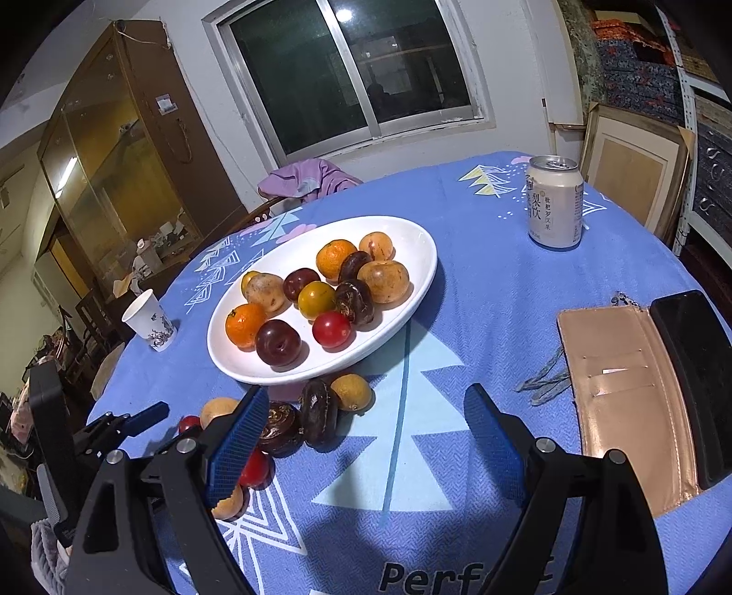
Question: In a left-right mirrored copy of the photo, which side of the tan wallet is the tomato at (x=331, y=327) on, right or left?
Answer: right

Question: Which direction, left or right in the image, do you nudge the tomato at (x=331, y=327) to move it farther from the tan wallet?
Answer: left

